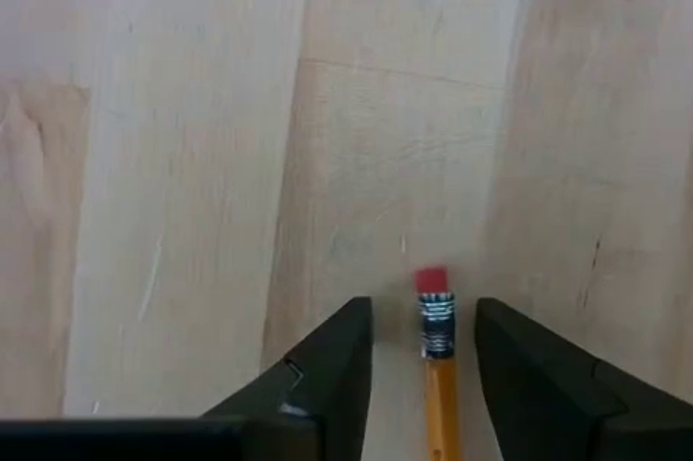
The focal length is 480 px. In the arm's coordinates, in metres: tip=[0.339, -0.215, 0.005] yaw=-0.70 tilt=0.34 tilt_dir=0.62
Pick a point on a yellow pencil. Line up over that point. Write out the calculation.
Yellow pencil: at (439, 394)
Spot straight below the gripper: (425, 317)
Gap right in the image ≈ 0.003 m
Gap up in the image ≈ -0.017 m
Image right, in the arm's axes = (cos(yaw), sin(yaw)) = (cos(-0.70), sin(-0.70)) = (0.765, -0.644)
Image up, in the arm's axes = (-sin(yaw), cos(yaw)) = (0.644, 0.765)
Move = gap right · image right + gap up · image up = 0.003 · (0.765, -0.644) + (-0.017) · (0.644, 0.765) = (-0.009, -0.015) m
New position = tip + move = (0.339, -0.215) + (-0.009, -0.015) = (0.330, -0.230) m
Length of the move = √((-0.009)² + (-0.015)²) = 0.017 m
Lined up before the move (within 0.02 m)? 0.017 < 0.02, so yes
